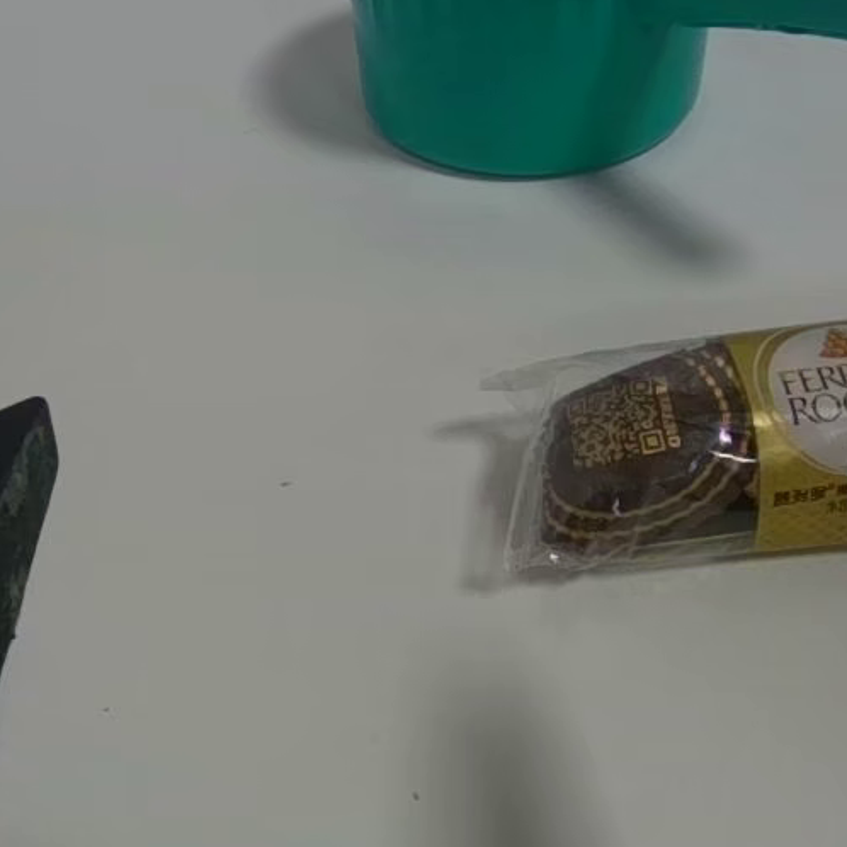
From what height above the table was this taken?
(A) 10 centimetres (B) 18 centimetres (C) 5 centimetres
B
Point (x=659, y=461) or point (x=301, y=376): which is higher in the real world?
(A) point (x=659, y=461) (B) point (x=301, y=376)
A
